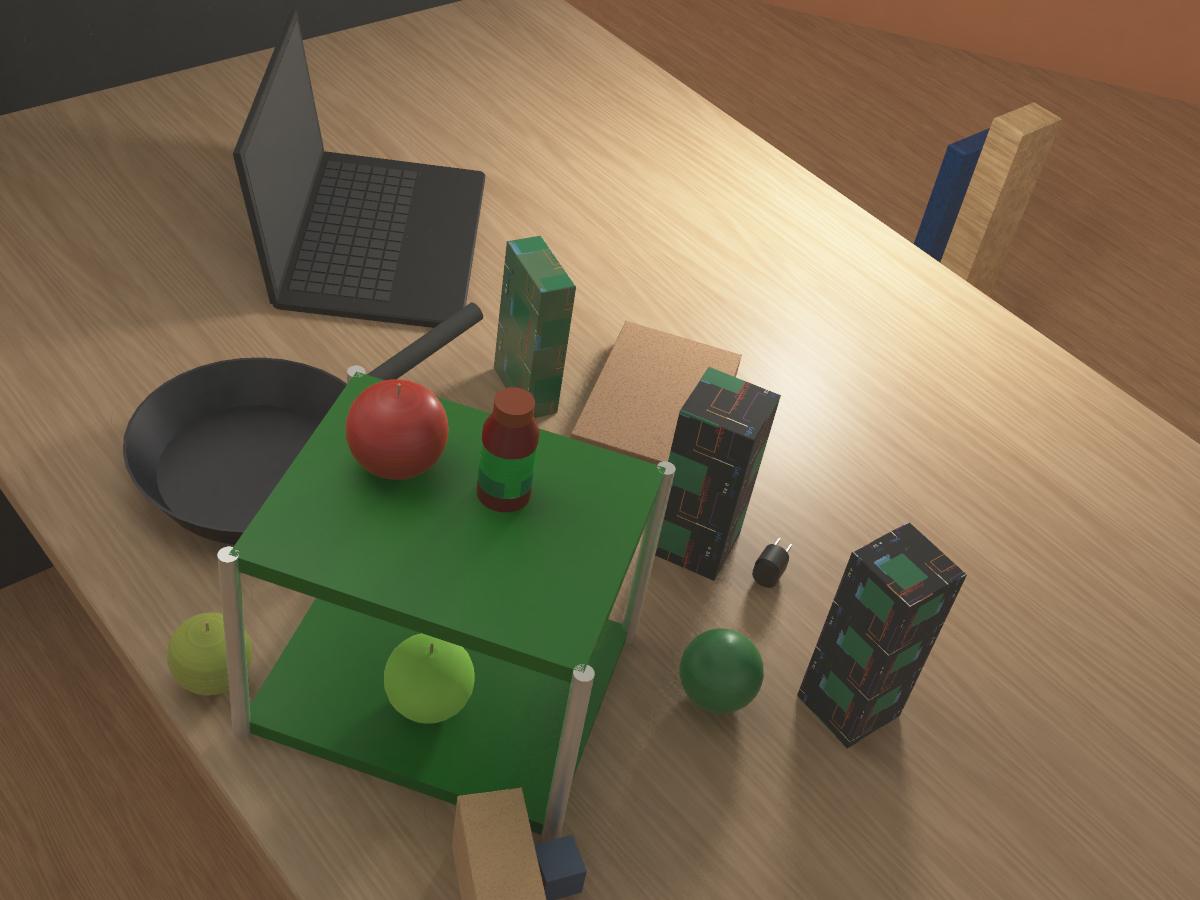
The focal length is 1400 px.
**Question:** The bottle seen at (508, 452) from the plug seen at (771, 565), distance? Report lengths in m. Leave out the unit.
**Answer:** 0.39

**Question:** What's the distance to the pan seen at (242, 431) from the camera position? Report lengths in m. Leave out the unit.
**Answer:** 1.41

**Question:** At what distance from the camera does the bottle seen at (508, 452) appear? Report lengths in m. Leave out the unit.
**Answer:** 1.03

**Question:** Which is closer: the point at (877, 655), the laptop seen at (349, 212)?
**Answer:** point at (877, 655)

**Question:** Which has the larger depth value, the point at (132, 693) or the point at (420, 362)?
**Answer:** point at (132, 693)

**Question:** What depth would a depth sensor at the camera report for the plug seen at (771, 565)? Report lengths in m. Leave out the unit.
**Answer:** 1.33

**Question:** Say the depth of the point at (556, 646). Report lengths in m. Leave out the unit.
**Answer:** 0.99

**Question:** From the camera's point of view, is the point at (620, 358) or the point at (196, 623) farther away?
**Answer:** point at (620, 358)

